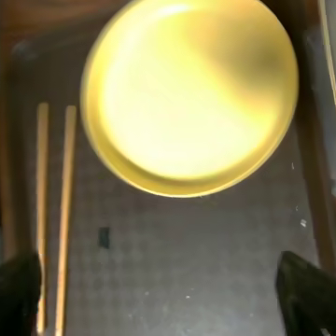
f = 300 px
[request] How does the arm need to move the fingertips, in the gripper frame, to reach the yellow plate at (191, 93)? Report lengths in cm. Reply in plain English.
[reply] The hand-frame displacement from the fingertips to the yellow plate at (191, 93) is 3cm right, 2cm up and 20cm forward.
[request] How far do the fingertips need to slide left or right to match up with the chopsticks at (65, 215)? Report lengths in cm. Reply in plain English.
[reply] The lateral move that lines the hand up with the chopsticks at (65, 215) is 9cm left.
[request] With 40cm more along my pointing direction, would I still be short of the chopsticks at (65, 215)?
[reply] no
